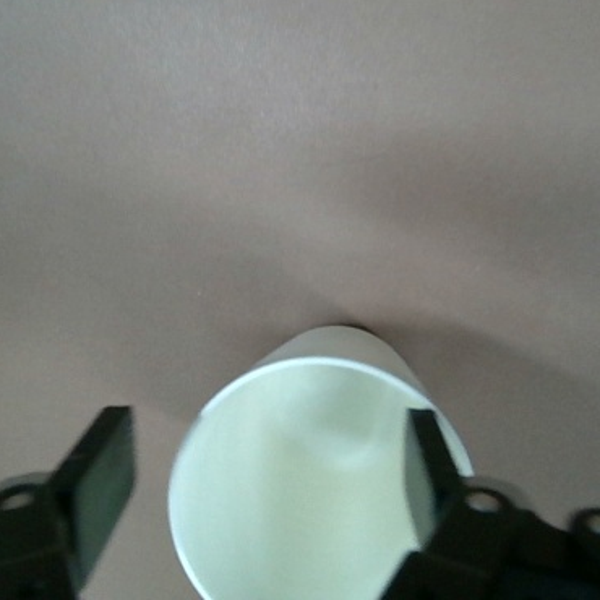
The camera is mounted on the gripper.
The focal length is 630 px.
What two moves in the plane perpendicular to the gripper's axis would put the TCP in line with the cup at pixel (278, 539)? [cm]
Go 0.1 centimeters right and 4.3 centimeters down.

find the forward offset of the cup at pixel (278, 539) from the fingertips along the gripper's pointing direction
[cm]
3.1 centimeters along the approach axis.

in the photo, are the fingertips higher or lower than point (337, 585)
The fingertips are higher in the photo.

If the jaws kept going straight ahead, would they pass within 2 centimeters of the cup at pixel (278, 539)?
No

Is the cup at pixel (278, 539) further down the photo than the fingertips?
Yes.

